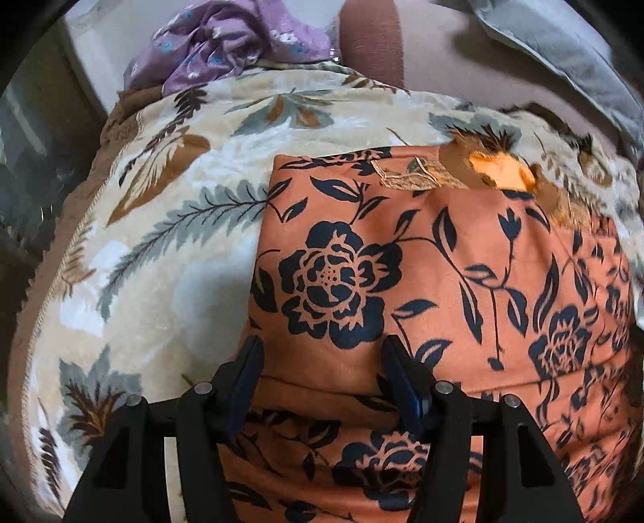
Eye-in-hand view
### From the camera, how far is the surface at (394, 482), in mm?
Approximately 93 mm.

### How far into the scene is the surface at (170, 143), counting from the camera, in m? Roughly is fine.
Approximately 0.22 m.

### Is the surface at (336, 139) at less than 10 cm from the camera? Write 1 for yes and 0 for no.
0

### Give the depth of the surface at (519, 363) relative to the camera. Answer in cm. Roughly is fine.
Approximately 10 cm.

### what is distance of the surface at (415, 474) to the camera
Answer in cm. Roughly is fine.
Approximately 9 cm.

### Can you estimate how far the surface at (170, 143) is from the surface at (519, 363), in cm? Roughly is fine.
Approximately 38 cm.

